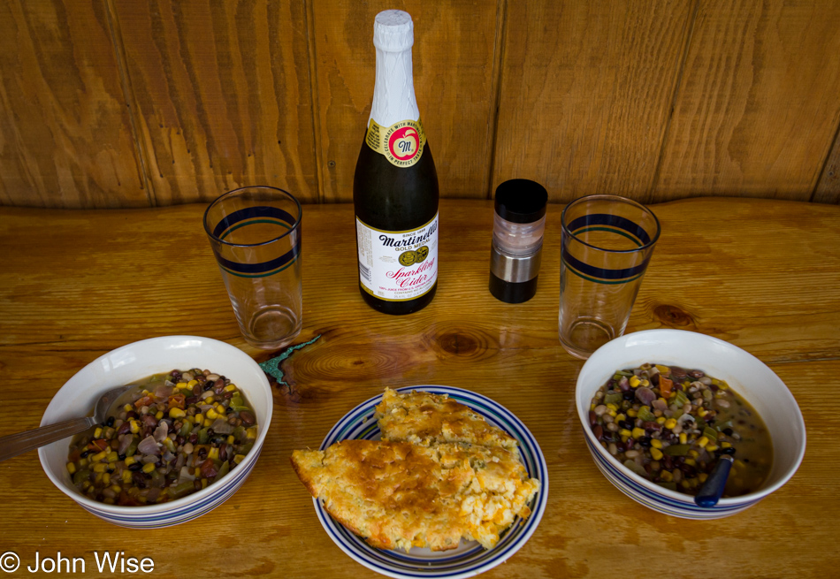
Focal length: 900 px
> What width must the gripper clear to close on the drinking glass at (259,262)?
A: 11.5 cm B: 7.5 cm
B
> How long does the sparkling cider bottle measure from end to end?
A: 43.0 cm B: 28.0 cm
B
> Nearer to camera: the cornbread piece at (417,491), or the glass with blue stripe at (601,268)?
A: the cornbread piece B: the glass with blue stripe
A
